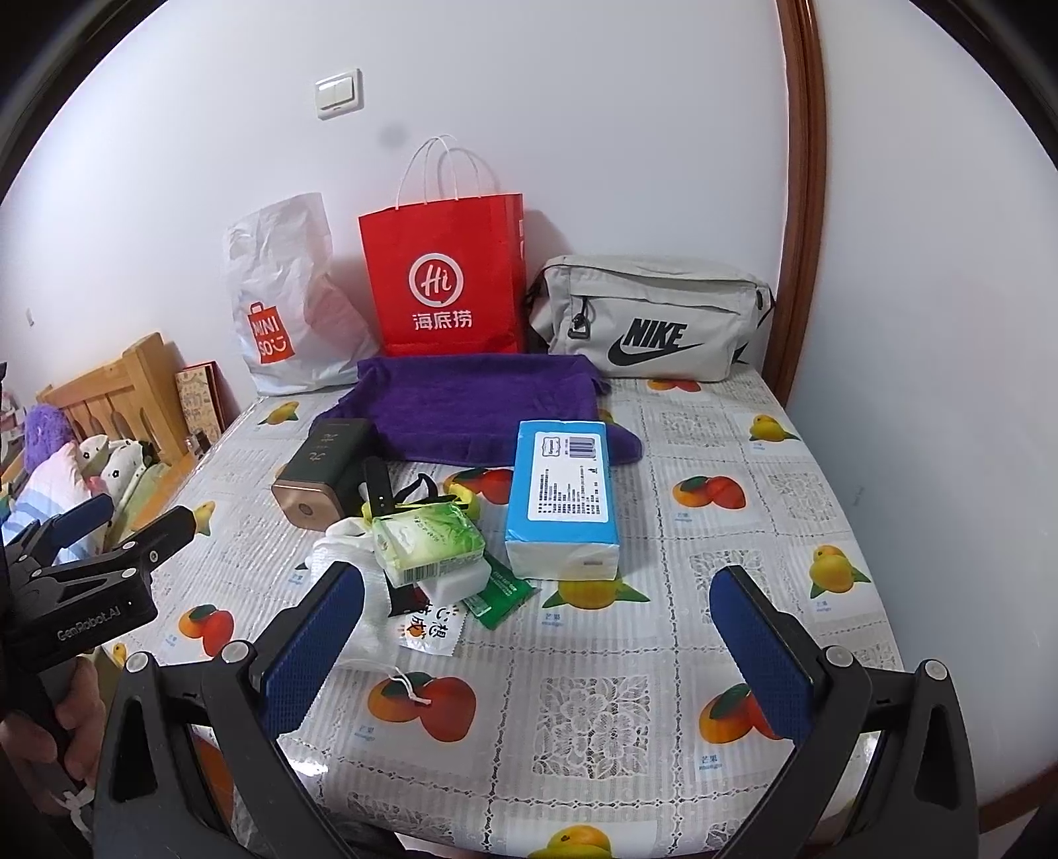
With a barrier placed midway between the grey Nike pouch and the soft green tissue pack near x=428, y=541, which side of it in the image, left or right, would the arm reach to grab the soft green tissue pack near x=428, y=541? left
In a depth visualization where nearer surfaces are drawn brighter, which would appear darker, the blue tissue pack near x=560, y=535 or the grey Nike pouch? the grey Nike pouch
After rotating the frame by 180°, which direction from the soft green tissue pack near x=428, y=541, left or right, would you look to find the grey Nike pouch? left
